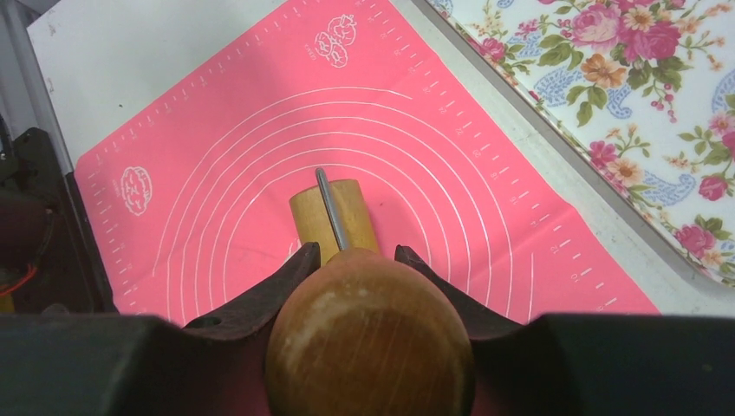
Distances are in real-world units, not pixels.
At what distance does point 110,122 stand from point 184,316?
0.640 ft

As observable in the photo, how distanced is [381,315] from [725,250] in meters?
0.224

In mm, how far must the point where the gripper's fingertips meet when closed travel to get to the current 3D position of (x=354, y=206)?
55

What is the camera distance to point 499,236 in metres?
0.226

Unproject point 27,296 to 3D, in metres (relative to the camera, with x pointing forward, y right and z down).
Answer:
(0.299, -0.272, 0.072)

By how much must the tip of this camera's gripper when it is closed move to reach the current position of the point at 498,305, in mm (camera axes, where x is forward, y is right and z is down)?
(68, 81, 39)

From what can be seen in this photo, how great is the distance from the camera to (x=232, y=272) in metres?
0.267

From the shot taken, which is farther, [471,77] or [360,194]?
[471,77]

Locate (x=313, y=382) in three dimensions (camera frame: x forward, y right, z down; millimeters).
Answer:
(65, -9, 30)

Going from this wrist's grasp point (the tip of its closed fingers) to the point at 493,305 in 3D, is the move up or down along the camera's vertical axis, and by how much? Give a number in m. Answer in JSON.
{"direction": "down", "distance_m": 0.039}

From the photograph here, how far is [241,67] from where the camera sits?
1.015ft

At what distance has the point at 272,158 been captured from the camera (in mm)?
280

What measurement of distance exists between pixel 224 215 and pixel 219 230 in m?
0.011

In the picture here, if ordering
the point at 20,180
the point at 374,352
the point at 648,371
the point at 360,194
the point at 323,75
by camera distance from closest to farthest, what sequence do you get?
the point at 648,371
the point at 374,352
the point at 360,194
the point at 323,75
the point at 20,180

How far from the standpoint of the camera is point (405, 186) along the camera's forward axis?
24.9 centimetres

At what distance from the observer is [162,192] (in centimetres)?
30.0

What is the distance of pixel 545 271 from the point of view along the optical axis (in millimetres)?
215

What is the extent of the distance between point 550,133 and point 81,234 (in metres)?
0.363

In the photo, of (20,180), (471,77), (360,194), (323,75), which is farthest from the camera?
(20,180)

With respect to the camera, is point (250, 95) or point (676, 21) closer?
point (676, 21)

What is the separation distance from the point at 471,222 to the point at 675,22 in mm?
172

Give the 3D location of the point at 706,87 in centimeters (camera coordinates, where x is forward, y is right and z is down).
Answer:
(21.3, 19.6, -6.8)

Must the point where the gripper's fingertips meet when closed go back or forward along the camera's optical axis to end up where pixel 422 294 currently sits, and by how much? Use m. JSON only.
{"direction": "back", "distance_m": 0.079}

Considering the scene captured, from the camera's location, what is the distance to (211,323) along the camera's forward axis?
0.071 m

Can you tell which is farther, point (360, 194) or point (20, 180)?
point (20, 180)

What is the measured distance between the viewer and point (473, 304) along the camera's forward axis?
8.6cm

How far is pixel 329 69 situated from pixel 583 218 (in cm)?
20.2
